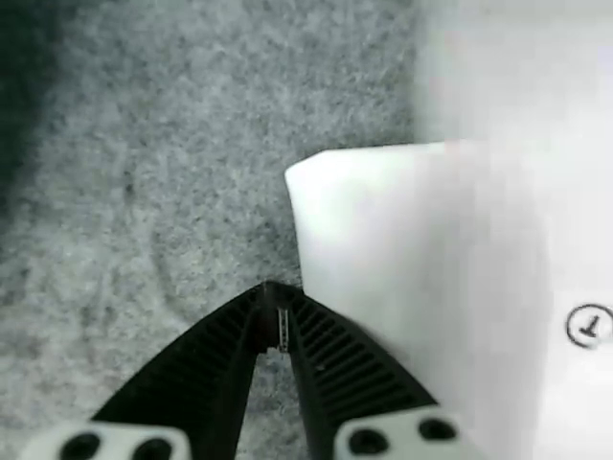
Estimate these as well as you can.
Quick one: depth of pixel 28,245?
The camera is 11.5 centimeters from pixel 28,245.
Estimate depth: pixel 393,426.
Close to 7.5 centimeters.
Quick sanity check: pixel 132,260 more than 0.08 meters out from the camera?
yes
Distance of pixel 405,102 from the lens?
Pixel 405,102 sits about 11.0 centimeters away.
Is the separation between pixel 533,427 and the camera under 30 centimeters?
yes
